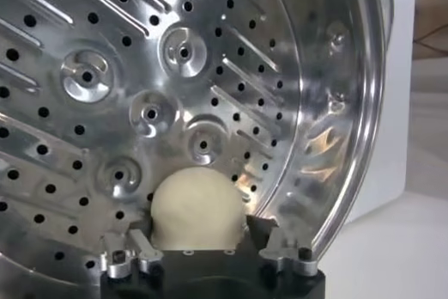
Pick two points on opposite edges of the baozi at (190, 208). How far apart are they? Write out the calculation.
Actual span ≈ 7.7 cm
Edges: (151, 208), (245, 210)
Apparent span = √((245 - 151)² + (210 - 208)²) = 94 px
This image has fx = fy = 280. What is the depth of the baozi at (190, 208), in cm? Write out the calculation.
Distance from the camera = focal length × actual span / apparent span = 280 × 7.7 / 94 = 22.9 cm
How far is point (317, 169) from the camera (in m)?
0.236
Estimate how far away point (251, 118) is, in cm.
24.0
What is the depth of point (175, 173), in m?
0.241
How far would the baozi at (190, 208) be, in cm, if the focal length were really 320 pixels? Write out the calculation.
Distance from the camera = focal length × actual span / apparent span = 320 × 7.7 / 94 = 26.2 cm
